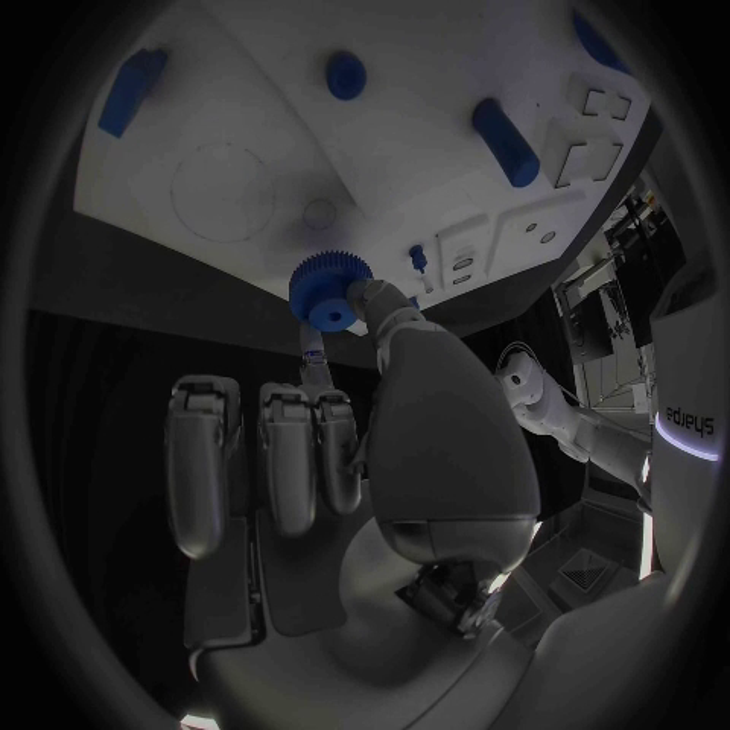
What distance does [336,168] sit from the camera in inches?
3.27

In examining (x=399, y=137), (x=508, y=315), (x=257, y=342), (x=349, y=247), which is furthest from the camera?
(x=508, y=315)

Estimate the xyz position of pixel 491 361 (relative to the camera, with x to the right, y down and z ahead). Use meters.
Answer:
(0.752, -0.012, 1.029)

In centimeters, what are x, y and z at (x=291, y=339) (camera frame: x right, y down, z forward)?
(-11.3, -3.1, 31.5)

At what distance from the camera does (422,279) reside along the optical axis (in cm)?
23.9

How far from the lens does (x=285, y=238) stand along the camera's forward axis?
13.1cm

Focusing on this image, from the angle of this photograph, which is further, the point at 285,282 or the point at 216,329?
the point at 216,329

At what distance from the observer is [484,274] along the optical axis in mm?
250

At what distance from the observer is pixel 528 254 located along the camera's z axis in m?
0.205

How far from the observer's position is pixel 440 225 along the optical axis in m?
0.156

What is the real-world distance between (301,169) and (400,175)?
0.055 metres

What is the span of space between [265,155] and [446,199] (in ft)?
0.418

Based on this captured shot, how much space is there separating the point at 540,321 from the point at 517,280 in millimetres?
1185

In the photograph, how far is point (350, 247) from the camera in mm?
161

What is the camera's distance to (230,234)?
0.110 meters

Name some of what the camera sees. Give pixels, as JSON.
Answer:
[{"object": "gear", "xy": [329, 294]}, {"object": "board", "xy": [230, 152]}]

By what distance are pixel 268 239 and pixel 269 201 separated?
0.030m

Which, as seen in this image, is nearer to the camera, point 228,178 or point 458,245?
point 228,178
